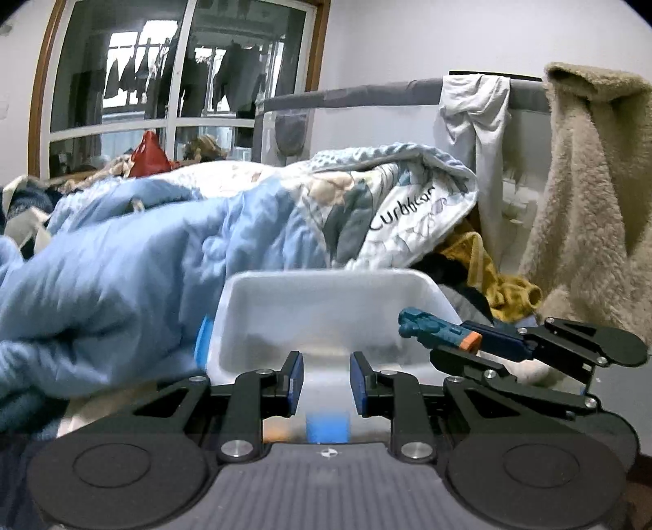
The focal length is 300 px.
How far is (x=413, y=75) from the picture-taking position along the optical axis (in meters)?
1.37

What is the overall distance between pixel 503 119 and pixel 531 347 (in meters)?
0.50

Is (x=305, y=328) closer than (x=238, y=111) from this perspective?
Yes

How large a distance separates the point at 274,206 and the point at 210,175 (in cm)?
41.9

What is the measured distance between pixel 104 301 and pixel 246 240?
0.21 m

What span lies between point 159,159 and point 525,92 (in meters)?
1.30

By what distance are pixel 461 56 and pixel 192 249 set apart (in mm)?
1595

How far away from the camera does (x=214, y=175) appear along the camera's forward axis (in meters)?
0.74

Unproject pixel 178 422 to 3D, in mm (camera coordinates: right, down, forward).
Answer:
(-38, 34, 66)

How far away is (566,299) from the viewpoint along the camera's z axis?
396 millimetres

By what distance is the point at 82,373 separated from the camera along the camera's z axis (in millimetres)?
266

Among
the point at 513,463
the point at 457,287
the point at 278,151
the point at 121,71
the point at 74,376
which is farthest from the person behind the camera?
the point at 121,71

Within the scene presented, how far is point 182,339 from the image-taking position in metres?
0.37

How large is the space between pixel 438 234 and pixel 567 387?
0.33 m

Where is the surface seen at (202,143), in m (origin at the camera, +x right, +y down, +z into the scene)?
(-1.221, -1.444, 2.558)

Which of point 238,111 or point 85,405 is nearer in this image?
point 85,405

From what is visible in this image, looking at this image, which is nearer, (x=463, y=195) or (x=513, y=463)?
(x=513, y=463)

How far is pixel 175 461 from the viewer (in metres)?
0.05

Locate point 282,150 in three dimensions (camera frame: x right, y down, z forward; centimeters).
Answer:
(-19.2, -59.4, 118.9)

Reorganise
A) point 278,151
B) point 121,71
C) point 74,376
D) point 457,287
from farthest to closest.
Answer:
point 121,71 → point 278,151 → point 457,287 → point 74,376

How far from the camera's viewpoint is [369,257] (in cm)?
48.6

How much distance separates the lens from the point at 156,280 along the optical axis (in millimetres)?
308

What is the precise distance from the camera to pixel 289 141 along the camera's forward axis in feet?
3.72
